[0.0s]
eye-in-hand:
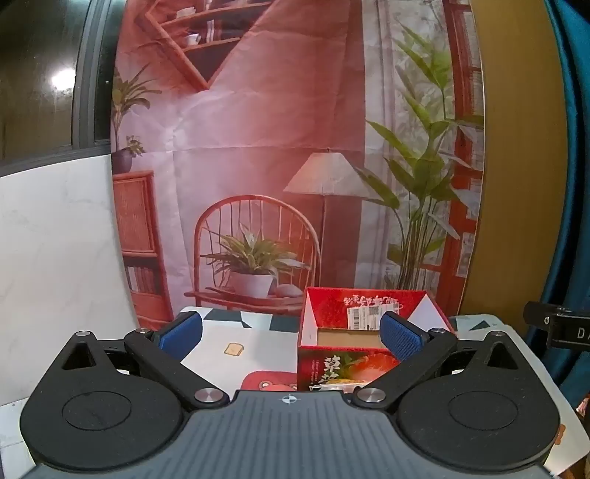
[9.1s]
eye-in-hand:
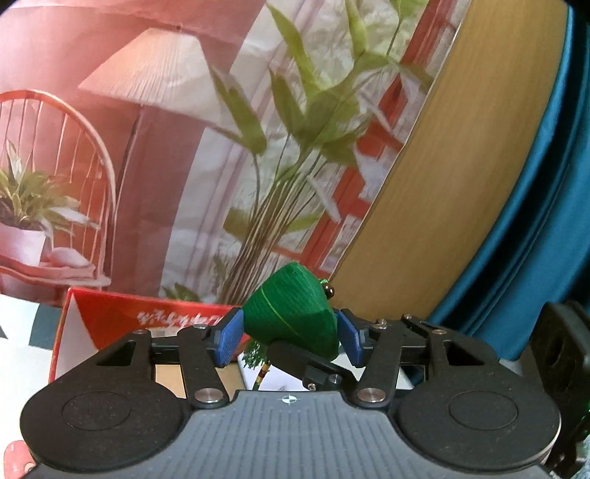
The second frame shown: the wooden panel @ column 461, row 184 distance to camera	0.54 meters
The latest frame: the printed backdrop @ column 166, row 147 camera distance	0.37 meters
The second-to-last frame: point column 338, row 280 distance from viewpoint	0.81 meters
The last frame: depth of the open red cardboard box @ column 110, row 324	0.28 meters
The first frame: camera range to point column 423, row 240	0.73 meters
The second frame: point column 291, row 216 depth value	0.52 meters
